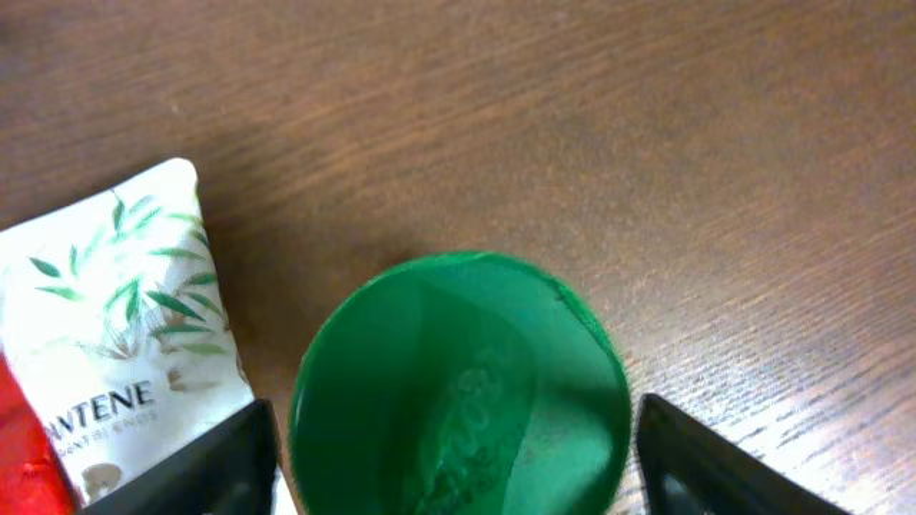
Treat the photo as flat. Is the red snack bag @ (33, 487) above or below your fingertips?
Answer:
below
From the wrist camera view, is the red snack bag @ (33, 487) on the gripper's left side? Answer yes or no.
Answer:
yes
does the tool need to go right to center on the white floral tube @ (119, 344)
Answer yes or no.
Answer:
no
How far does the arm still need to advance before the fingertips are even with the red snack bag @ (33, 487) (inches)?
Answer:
roughly 0.9 inches
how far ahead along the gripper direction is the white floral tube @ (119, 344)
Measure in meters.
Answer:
roughly 0.030 meters
